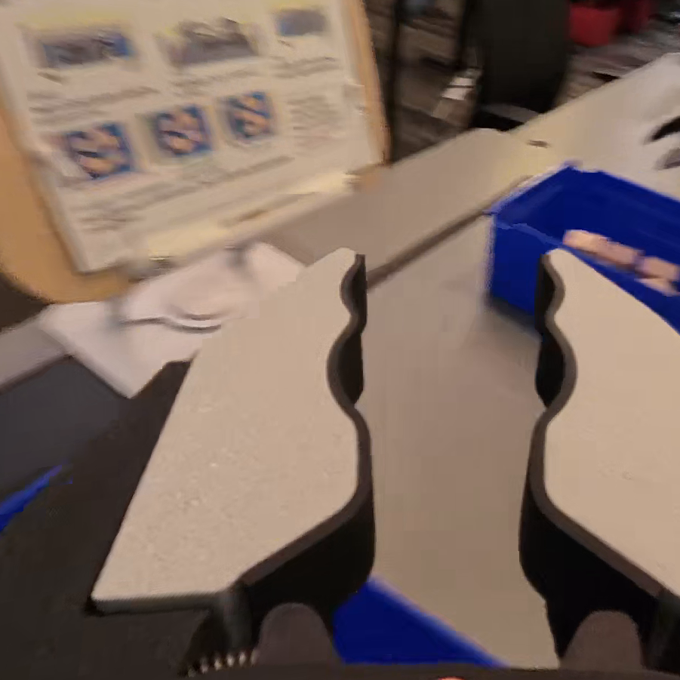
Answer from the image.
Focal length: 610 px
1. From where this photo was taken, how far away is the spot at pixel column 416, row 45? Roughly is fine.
about 3.92 metres
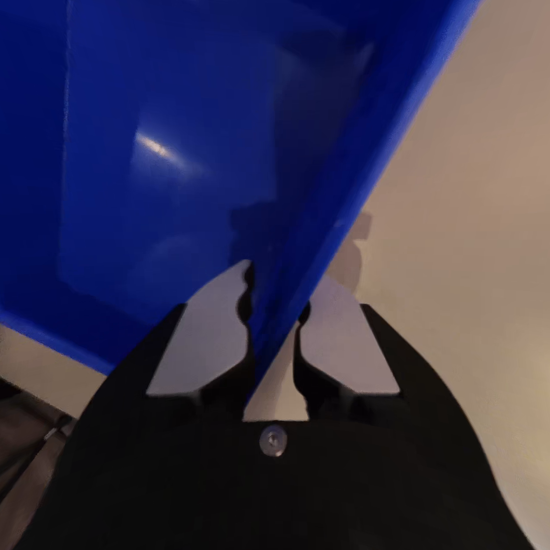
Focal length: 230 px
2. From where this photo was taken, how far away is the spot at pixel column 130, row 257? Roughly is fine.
about 0.21 metres
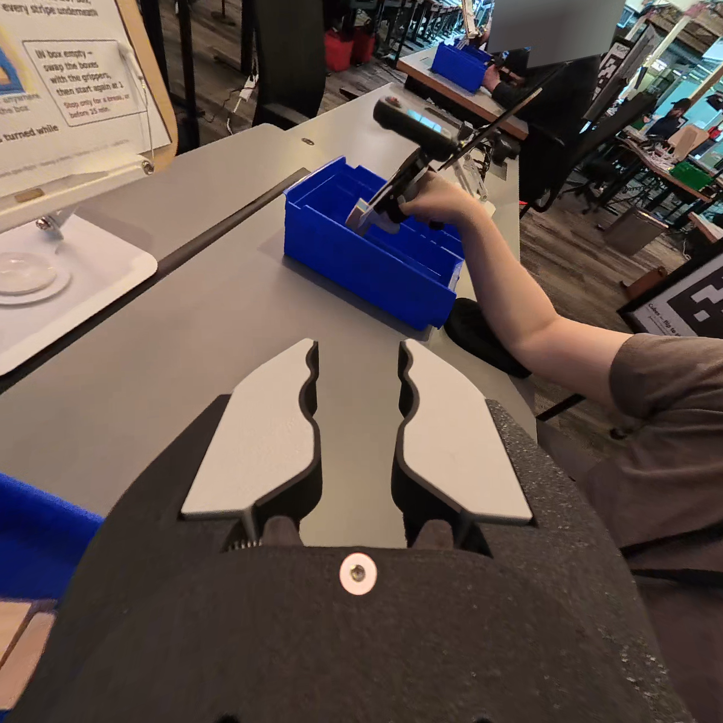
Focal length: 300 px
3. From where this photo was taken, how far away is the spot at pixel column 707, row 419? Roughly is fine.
about 0.33 metres
